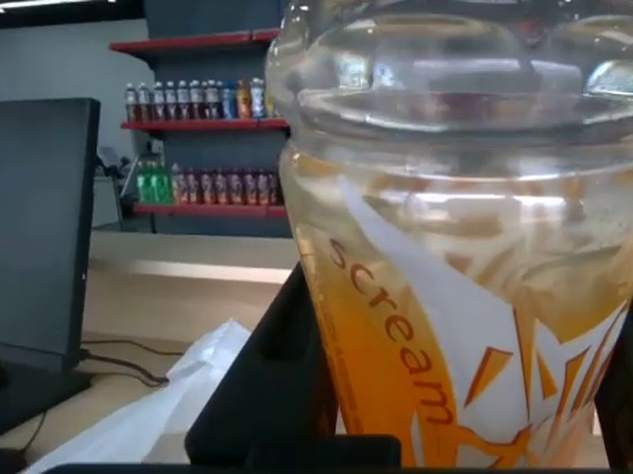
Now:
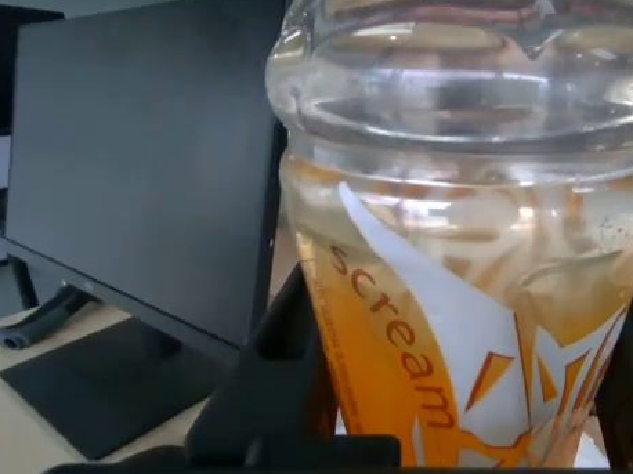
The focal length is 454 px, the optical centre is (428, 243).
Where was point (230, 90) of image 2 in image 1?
[43, 173]
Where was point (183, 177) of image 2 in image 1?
[7, 235]
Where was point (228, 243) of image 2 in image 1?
[46, 281]
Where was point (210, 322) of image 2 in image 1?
[33, 340]
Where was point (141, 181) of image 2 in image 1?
out of view
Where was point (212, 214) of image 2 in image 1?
[32, 261]
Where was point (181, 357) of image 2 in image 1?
[13, 387]
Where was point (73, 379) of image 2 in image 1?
out of view
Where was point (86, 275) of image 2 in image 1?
out of view
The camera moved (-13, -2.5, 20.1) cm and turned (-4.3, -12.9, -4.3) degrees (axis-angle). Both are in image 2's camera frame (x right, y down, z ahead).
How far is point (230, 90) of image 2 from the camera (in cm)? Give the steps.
Same point in image 1: (43, 173)
Lens distortion: small
Without the rotation = (43, 173) rotated by (4.3, 12.9, 4.3) degrees = (195, 128)
Parallax in y = 128 - 90 = 38 px
Pixels from centre = 128 - 243 = -115 px
Depth = (focal length · move down - pixels from centre · move ahead) / parallax = (454 · (-2.5) - (-115) · 20.1) / 38 = (-1135 - (-2311.5)) / 38 = 1176.5 / 38 = 31.0 cm
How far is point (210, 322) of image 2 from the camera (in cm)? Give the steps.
Same point in image 1: (33, 340)
Lens distortion: small
Without the rotation = (33, 340) rotated by (4.3, 12.9, 4.3) degrees = (184, 272)
Parallax in y = 272 - 322 = -50 px
Pixels from centre = 272 - 243 = 29 px
Depth = (focal length · move down - pixels from centre · move ahead) / parallax = (454 · (-2.5) - 29 · 20.1) / (-50) = (-1135 - 582.9) / (-50) = -1717.9 / (-50) = 34.4 cm
